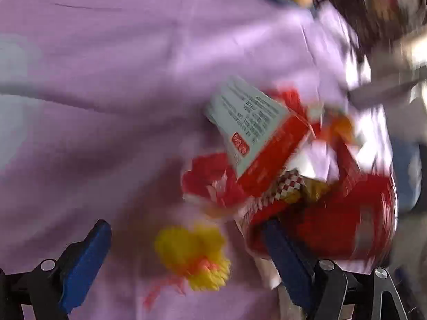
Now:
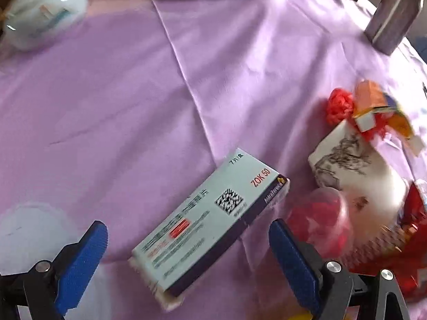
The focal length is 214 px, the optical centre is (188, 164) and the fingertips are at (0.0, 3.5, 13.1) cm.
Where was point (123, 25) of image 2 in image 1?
out of view
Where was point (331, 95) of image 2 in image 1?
[284, 90]
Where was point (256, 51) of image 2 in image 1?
[248, 35]
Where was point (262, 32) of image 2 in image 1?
[263, 28]
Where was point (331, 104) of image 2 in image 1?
[280, 94]
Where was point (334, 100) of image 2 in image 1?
[283, 93]
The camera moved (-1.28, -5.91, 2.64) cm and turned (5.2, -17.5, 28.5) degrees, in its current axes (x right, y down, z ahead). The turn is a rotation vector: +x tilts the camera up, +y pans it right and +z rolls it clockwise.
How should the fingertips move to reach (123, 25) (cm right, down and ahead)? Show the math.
In image 1: out of view, so can't triangulate
Depth by eye ≈ 22.7 cm
Right of the camera ≈ -8.5 cm
Down from the camera ≈ -18.1 cm
Offset = (right, down, depth) - fingertips = (-8.5, -18.1, 22.7) - (0.0, 3.5, 13.1) = (-8.5, -21.6, 9.6) cm
Would closing now pinch that exact spot? no
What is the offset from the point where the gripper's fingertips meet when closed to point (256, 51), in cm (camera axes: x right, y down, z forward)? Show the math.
In image 1: (248, 35)
Lens distortion: too large to triangulate
Depth by eye ≈ 19.9 cm
Right of the camera ≈ 7.3 cm
Down from the camera ≈ -12.1 cm
Offset = (right, down, depth) - fingertips = (7.3, -12.1, 19.9) - (0.0, 3.5, 13.1) = (7.3, -15.6, 6.8) cm
Would closing now pinch that exact spot? no
